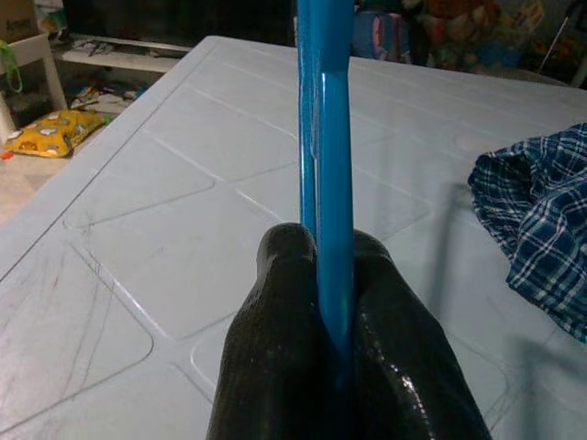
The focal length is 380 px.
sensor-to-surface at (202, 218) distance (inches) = 9.6
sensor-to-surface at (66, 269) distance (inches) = 7.5
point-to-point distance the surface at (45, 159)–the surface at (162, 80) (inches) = 56.3
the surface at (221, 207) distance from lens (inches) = 10.1
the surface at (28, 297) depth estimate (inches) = 6.9
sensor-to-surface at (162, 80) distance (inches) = 18.2
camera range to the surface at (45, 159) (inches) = 61.8
